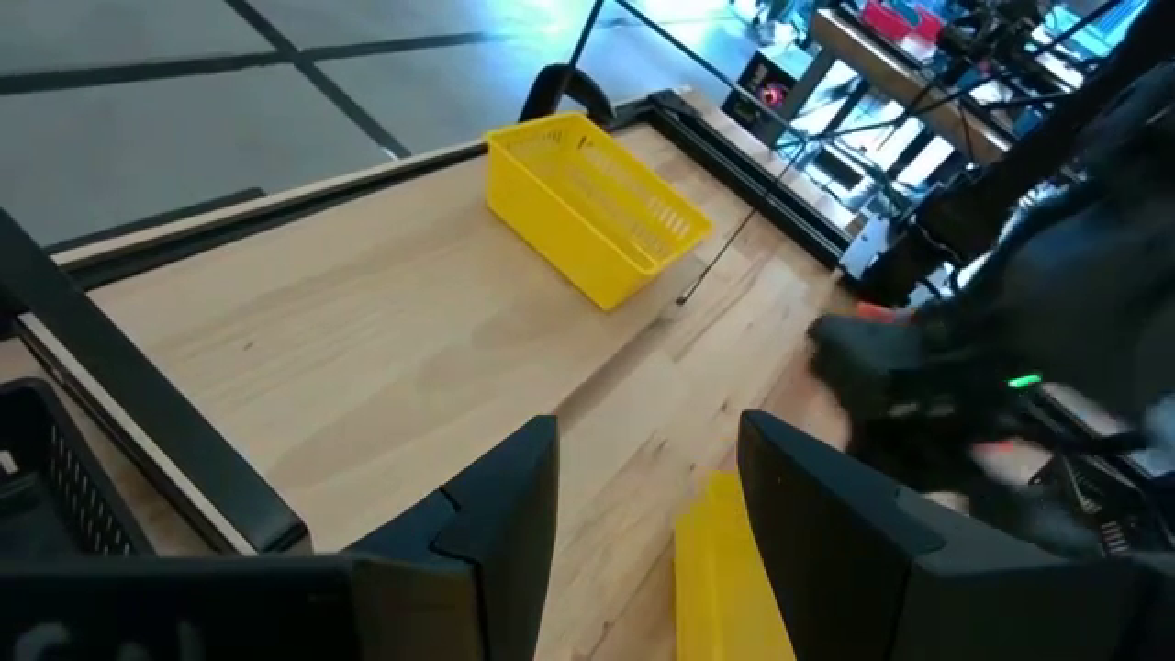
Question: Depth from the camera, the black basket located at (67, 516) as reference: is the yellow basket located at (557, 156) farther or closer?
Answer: farther

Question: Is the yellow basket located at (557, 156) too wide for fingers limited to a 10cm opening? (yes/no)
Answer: yes

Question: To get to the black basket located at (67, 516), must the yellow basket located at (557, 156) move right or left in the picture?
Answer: left

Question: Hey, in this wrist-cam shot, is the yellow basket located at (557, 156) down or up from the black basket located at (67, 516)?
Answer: up

